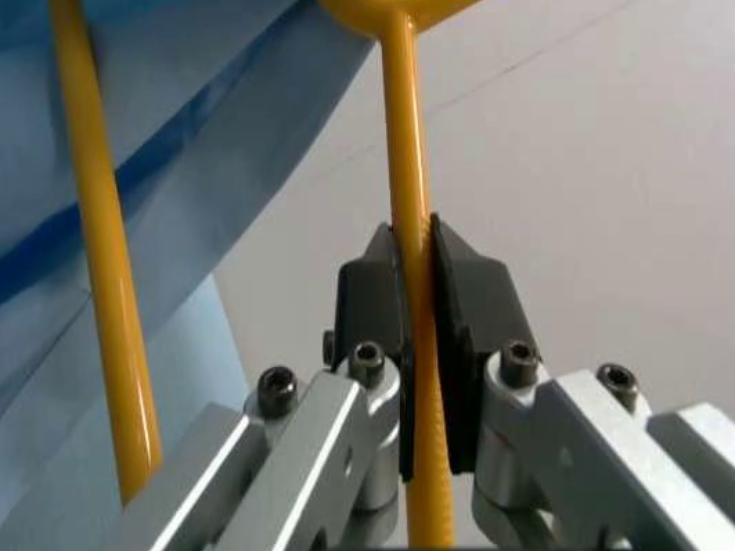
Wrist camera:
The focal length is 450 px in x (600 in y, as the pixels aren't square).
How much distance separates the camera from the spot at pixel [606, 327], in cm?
about 57 cm
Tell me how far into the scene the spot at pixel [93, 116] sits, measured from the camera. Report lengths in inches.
about 5 in
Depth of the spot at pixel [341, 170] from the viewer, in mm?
about 651 mm
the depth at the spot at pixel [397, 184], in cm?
about 13 cm
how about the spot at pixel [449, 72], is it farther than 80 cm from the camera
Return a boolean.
false
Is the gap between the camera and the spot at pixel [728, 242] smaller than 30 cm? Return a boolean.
false
